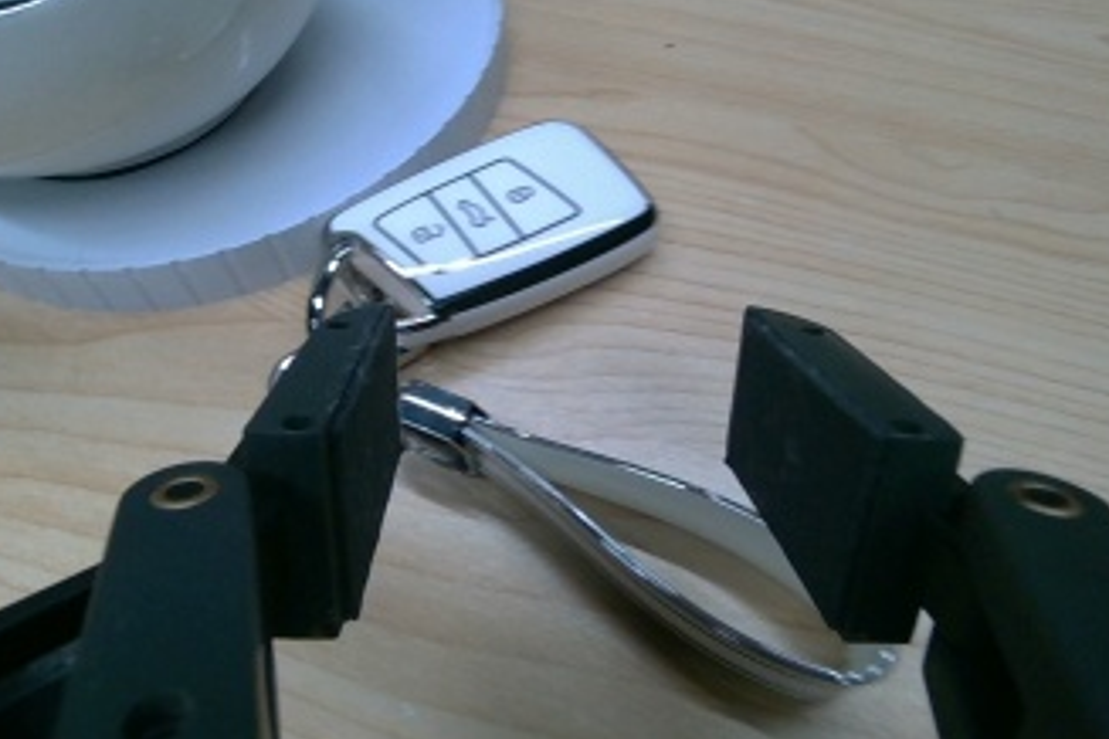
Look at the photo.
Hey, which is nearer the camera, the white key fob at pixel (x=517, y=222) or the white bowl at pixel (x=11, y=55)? white bowl
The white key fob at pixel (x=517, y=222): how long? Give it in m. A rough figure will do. 0.07
